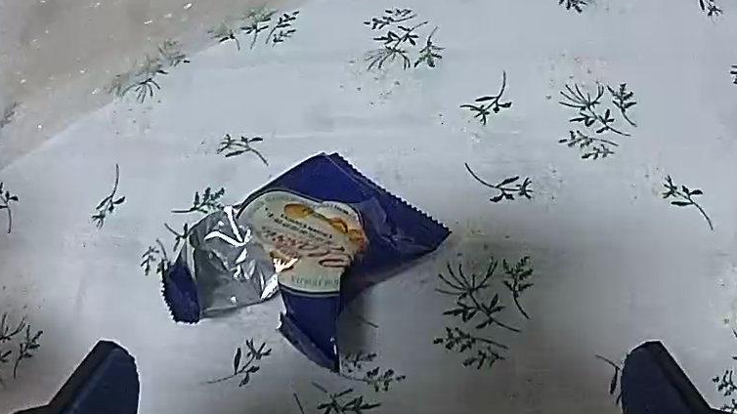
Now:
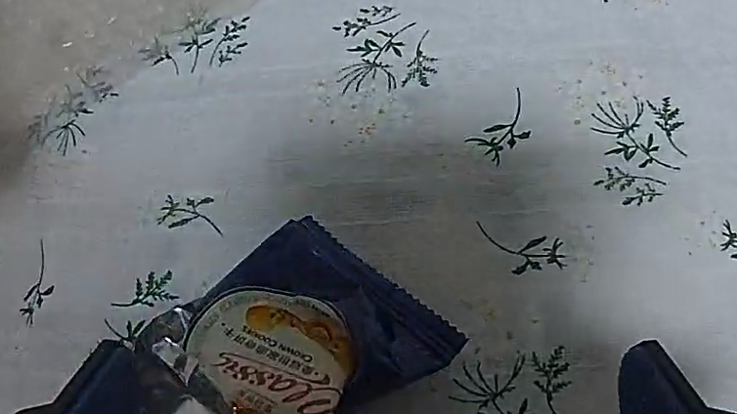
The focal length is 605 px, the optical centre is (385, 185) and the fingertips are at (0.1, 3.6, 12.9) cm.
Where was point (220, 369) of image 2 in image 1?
[262, 235]
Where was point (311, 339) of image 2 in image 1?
[332, 227]
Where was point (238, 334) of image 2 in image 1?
[277, 217]
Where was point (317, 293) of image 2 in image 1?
[339, 199]
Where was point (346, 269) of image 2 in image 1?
[362, 187]
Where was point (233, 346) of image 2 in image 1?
[272, 223]
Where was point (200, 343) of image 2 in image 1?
[248, 219]
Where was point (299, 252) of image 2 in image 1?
[327, 174]
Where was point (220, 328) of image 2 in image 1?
[264, 211]
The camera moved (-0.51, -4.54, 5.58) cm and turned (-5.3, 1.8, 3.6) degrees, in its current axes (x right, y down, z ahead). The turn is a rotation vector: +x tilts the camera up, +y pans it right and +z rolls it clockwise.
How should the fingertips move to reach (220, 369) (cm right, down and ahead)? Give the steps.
Same point in image 1: (262, 235)
Lens distortion: small
Without the rotation = (262, 235) rotated by (5.3, -1.8, -3.6) degrees = (244, 187)
Shift in y = 187 − 369 = -182 px
Pixels from centre = 187 − 185 = 2 px
Depth = (focal length × move down − pixels from centre × move ahead) / shift = (605 × (-4.54) − 2 × 5.58) / (-182) = (-2746.7 − 11.16) / (-182) = -2757.86 / (-182) = 15.2 cm
Right of the camera ≈ -4.4 cm
Down from the camera ≈ 4.9 cm
Offset = (right, down, depth) − fingertips = (-4.4, 4.9, 15.2) − (0.1, 3.6, 12.9) = (-4.5, 1.3, 2.3) cm
Is that point where the fingertips would close? no
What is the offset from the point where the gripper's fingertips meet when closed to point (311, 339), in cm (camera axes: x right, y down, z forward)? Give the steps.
Same point in image 1: (332, 227)
Lens distortion: small
Without the rotation = (332, 227) rotated by (5.3, -1.8, -3.6) degrees = (314, 175)
Shift in y = 175 − 339 = -164 px
Pixels from centre = 175 − 185 = -10 px
Depth = (focal length × move down − pixels from centre × move ahead) / shift = (605 × (-4.54) − (-10) × 5.58) / (-164) = (-2746.7 − (-55.8)) / (-164) = -2690.9 / (-164) = 16.4 cm
Right of the camera ≈ -2.1 cm
Down from the camera ≈ 4.3 cm
Offset = (right, down, depth) − fingertips = (-2.1, 4.3, 16.4) − (0.1, 3.6, 12.9) = (-2.2, 0.7, 3.5) cm
Is that point where the fingertips would close? no
